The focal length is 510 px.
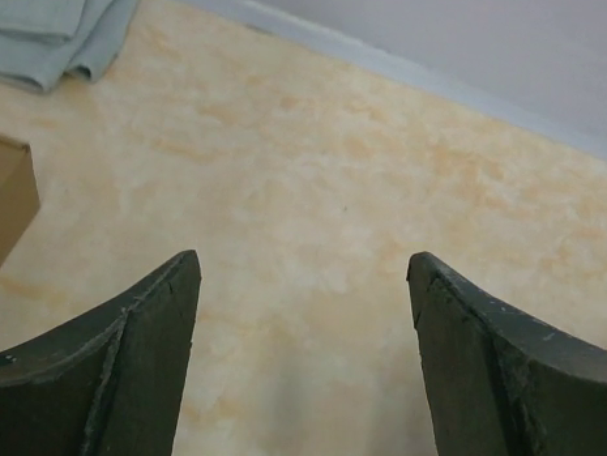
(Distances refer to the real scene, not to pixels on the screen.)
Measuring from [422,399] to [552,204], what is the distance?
257mm

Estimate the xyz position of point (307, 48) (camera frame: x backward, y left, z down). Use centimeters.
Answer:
(-50.6, -0.4, -18.1)

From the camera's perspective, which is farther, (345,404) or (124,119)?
(124,119)

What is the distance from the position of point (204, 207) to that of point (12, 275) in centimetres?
12.6

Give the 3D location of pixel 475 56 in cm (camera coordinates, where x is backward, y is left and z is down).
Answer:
(-52.1, -18.0, -17.9)

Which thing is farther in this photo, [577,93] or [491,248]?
[577,93]

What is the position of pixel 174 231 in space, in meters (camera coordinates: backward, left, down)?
(-0.345, 0.087, 0.002)

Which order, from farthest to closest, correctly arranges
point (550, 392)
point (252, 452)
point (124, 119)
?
point (124, 119) > point (252, 452) > point (550, 392)

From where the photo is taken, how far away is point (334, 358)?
0.328m

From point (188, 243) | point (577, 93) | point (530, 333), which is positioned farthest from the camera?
point (577, 93)

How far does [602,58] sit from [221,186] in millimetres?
406

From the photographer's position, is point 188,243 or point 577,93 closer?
point 188,243

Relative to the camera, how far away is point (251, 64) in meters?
0.467

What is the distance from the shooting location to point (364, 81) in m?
0.503

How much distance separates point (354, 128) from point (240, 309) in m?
0.210

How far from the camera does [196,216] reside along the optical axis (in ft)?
1.171

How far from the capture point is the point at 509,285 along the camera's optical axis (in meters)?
0.406

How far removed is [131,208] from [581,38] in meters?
0.449

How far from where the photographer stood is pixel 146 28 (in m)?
0.454

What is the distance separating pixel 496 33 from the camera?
0.498m

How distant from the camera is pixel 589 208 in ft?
1.616

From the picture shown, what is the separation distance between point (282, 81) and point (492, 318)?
0.403 m

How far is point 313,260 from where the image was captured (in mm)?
365
